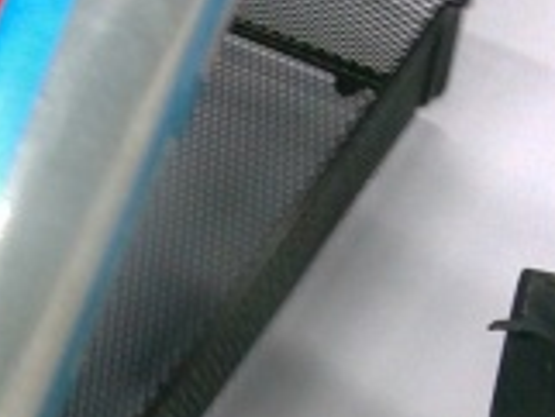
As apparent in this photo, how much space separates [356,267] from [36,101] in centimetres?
13.1

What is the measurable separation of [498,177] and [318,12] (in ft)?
0.26

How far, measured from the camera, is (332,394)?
23.0 centimetres

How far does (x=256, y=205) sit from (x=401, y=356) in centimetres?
7.1

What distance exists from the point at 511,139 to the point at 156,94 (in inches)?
5.93

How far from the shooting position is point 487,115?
0.27 metres

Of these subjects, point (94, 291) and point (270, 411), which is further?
point (270, 411)

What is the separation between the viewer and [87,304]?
0.16 metres

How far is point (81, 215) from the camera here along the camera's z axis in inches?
5.95

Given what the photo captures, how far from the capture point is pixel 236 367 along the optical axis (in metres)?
0.23

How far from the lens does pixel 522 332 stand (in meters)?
0.10

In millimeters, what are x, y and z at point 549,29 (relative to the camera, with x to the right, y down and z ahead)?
(91, -61, 290)

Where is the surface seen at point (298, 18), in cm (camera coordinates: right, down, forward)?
(0.6, -6.6, 27.6)

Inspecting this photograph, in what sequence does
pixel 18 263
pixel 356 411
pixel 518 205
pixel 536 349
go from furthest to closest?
pixel 518 205, pixel 356 411, pixel 18 263, pixel 536 349

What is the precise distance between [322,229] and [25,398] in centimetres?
10.8

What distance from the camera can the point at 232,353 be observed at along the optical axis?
210 millimetres

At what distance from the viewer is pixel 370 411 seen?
0.742 feet

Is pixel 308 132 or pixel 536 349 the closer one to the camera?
pixel 536 349

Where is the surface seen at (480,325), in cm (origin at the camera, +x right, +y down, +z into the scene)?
(5.9, 3.6, 23.7)

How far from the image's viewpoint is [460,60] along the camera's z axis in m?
0.29

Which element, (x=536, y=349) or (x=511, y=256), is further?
(x=511, y=256)

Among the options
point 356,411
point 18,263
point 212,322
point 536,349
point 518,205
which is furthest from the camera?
point 518,205
